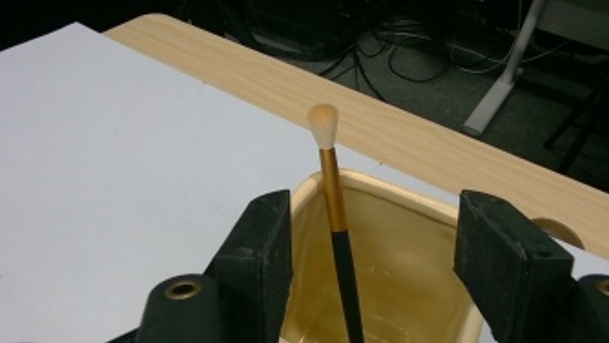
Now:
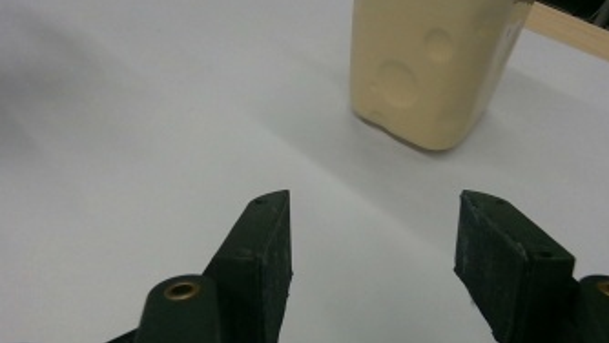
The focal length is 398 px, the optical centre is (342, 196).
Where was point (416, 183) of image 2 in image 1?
out of view
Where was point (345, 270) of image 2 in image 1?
out of view
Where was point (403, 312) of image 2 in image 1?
out of view
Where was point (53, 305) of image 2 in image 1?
out of view
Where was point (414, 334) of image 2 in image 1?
out of view
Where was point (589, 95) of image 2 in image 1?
hidden
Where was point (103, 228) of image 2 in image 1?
out of view
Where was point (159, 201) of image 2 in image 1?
out of view
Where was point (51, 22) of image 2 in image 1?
out of view
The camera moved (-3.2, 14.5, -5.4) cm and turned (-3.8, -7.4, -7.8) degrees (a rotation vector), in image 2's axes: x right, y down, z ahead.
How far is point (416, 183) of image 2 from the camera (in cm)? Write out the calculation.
Match in image 1: out of view, so can't triangulate
Depth by eye ≈ 24.1 cm
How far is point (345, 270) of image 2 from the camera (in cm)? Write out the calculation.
Match in image 1: out of view, so can't triangulate
Depth by eye ≈ 20.5 cm
